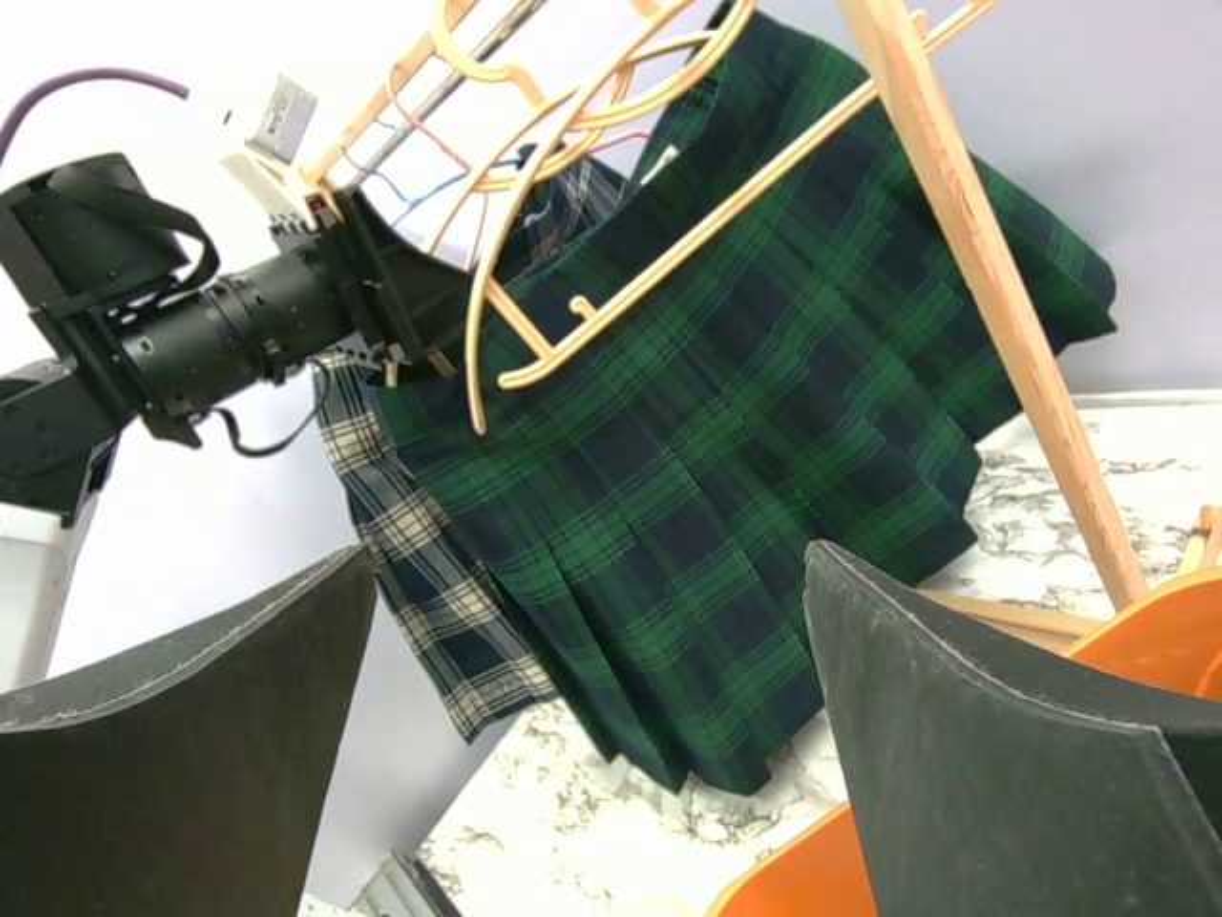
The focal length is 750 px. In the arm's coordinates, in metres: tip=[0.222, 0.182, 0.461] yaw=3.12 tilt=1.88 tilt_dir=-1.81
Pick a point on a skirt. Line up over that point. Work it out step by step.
Skirt: pixel (764, 440)
Going straight down, the gripper lands: below the picture
Offset right in the picture ≈ 0.004 m
Offset up in the picture ≈ 0.375 m
Picture right, in the arm's axes = (cos(yaw), sin(yaw)) = (cos(3.12), sin(3.12)) = (-1.000, 0.022)
Picture up, in the arm's axes = (-sin(yaw), cos(yaw)) = (-0.022, -1.000)
Move = offset right × picture right + offset up × picture up = 0.004 × (-1.000, 0.022) + 0.375 × (-0.022, -1.000) = (-0.012, -0.375) m
Target = tip + move = (0.222, 0.182) + (-0.012, -0.375) = (0.210, -0.193) m
Length of the move = √((-0.012)² + (-0.375)²) = 0.375 m
Lined up already (within 0.02 m)? 0.375 ≥ 0.02, so no
